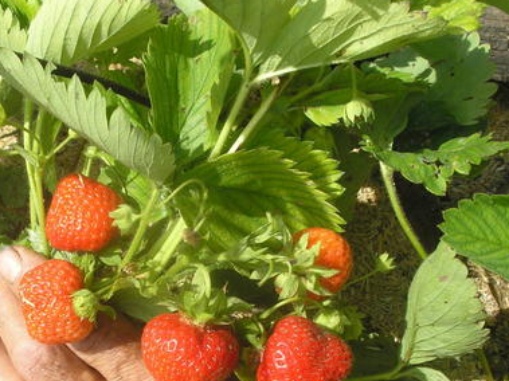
Compute the depth of the ripe red strawberry at 187,356 in camera coordinates. Measure in inches. Just the number. -> 16.4
